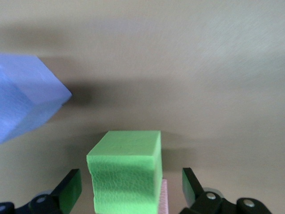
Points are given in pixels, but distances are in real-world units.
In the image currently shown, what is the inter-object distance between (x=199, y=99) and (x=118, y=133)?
0.10m

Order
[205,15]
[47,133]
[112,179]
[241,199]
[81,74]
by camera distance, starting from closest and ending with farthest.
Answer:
1. [241,199]
2. [112,179]
3. [205,15]
4. [81,74]
5. [47,133]

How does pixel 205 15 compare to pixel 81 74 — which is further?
pixel 81 74

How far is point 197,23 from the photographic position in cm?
16.6

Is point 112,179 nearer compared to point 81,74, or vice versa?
point 112,179

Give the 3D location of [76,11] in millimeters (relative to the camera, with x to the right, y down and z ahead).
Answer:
(-70, -100, 179)

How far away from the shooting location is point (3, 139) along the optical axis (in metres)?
0.16

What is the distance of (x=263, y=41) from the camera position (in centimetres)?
16.1

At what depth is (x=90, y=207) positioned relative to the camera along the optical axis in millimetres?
235

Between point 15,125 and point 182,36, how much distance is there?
0.18 m

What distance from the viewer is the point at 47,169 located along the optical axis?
9.05 inches

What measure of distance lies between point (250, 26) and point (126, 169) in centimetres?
17.2

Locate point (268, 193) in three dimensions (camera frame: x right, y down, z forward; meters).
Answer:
(0.142, 0.098, 0.194)

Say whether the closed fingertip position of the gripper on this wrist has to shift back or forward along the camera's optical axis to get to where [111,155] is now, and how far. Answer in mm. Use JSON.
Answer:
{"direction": "back", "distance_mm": 22}

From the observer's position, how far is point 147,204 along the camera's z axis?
14.2cm

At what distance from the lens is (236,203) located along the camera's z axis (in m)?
0.10

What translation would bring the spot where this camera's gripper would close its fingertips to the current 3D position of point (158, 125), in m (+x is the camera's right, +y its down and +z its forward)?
(0.027, -0.039, 0.031)

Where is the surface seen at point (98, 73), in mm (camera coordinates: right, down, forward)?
(-50, -38, 191)

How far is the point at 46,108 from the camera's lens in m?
0.17

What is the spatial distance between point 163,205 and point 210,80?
0.505 ft

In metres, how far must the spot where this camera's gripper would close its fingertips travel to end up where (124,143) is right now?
0.03

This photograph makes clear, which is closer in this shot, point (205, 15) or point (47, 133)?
point (205, 15)

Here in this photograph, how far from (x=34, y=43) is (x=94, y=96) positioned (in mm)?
90

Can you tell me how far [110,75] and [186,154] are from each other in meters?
0.12

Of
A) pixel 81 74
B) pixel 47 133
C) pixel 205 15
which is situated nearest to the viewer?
pixel 205 15

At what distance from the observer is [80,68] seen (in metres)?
0.19

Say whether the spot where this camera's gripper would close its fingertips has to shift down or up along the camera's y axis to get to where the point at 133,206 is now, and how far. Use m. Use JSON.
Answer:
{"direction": "down", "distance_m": 0.023}
